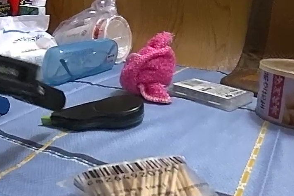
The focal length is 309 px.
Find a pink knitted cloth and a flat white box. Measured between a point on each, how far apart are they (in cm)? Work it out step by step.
Pink knitted cloth: pixel (152, 73), depth ~ 33.3 cm
Flat white box: pixel (212, 92), depth ~ 34.1 cm
Offset in the image plane ~ 7.0 cm
Depth offset = 34.1 - 33.3 = 0.8 cm
Total distance = sqrt(offset in the image plane**2 + depth offset**2) = sqrt(7.0**2 + 0.8**2) = 7.0 cm
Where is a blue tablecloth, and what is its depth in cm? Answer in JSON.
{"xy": [282, 170], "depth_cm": 21.6}
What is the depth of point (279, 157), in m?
0.23
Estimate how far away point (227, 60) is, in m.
0.55
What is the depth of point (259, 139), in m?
0.26
